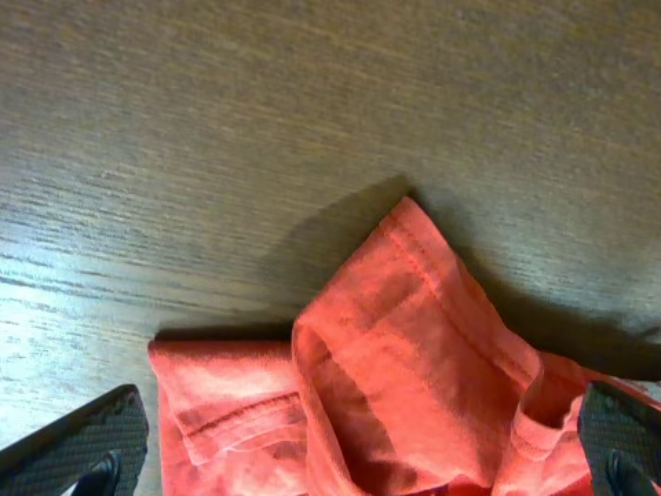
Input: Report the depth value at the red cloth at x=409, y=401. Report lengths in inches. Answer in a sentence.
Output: The distance from the camera to the red cloth is 6.9in.
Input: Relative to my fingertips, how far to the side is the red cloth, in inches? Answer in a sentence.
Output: Measured sideways from the fingers, the position of the red cloth is 0.7in right.
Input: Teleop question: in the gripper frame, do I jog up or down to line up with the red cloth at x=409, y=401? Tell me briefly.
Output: Move the gripper down.
